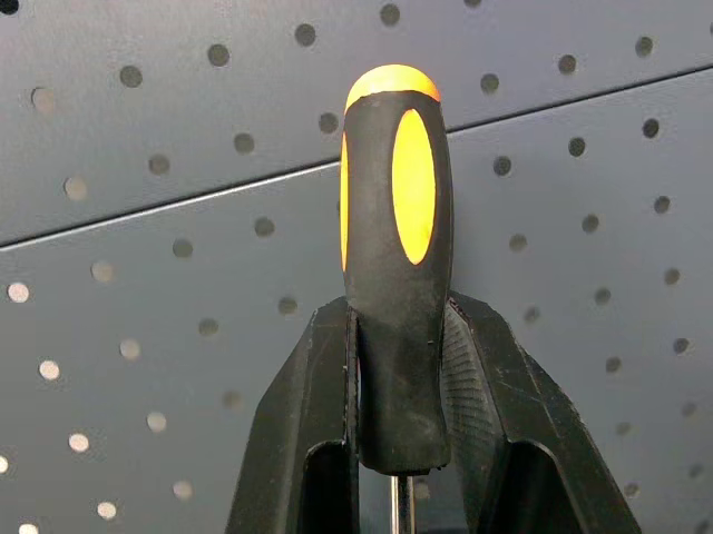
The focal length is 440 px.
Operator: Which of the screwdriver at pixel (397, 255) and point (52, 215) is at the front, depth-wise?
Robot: The screwdriver at pixel (397, 255).
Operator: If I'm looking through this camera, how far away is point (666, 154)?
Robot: 5.7 inches.
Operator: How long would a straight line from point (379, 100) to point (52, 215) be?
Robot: 4.1 inches.
